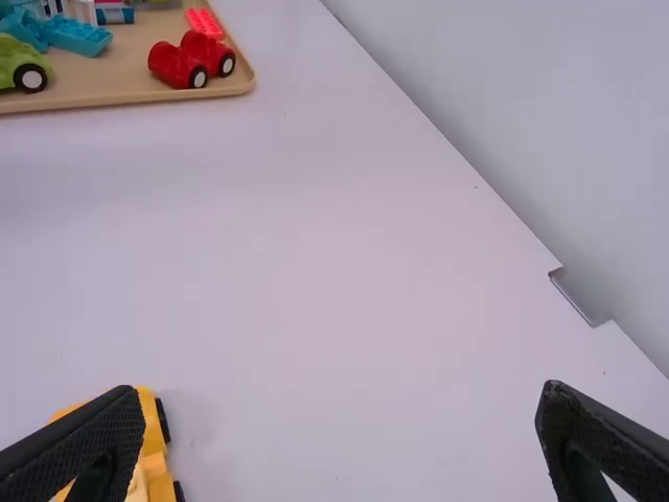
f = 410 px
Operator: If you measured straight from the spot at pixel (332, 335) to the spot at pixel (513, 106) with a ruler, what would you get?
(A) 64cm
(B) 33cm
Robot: B
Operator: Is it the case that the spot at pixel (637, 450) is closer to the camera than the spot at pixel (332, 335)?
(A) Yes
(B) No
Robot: A
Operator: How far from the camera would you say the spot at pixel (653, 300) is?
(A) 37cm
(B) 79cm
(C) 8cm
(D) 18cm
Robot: A
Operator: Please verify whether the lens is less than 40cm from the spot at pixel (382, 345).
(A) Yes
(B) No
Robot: A
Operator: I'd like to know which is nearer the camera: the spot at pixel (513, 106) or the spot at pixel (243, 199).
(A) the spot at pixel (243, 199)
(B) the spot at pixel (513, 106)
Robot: A
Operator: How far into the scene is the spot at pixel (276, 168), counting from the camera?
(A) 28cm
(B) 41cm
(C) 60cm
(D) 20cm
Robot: B
